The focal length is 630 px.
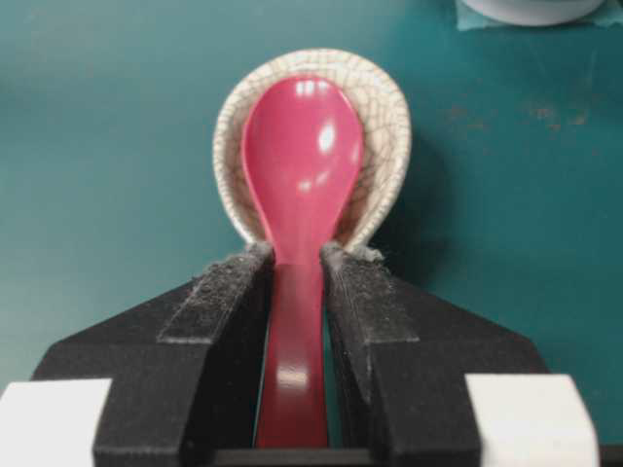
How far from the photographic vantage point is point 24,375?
0.19 metres

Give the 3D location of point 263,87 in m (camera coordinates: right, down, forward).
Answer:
(-0.015, -0.054, 0.220)

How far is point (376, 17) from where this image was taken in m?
0.27

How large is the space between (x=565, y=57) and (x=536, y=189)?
6.6cm

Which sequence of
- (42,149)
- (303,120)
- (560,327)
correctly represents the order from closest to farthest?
(560,327) < (303,120) < (42,149)

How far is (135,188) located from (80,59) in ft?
0.27

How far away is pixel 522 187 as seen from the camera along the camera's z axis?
0.21 m

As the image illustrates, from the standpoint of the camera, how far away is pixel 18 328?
0.20m

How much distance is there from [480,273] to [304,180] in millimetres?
61

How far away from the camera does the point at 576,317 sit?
18.2cm

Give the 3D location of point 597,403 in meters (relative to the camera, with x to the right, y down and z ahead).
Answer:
(0.077, 0.043, 0.167)

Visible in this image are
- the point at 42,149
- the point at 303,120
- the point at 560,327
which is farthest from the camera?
the point at 42,149

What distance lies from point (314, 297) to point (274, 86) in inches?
3.19

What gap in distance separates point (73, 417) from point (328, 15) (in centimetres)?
23.3

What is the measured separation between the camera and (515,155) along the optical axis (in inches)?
8.54

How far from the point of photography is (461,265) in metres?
0.20

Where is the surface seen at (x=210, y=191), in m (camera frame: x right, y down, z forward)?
(-0.034, -0.018, 0.225)

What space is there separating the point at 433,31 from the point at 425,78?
0.03 m

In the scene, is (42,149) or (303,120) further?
(42,149)

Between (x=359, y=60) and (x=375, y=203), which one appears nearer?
(x=375, y=203)

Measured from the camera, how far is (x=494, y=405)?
0.253 ft

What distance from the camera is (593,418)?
0.542 ft

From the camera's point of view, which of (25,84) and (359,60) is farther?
(25,84)
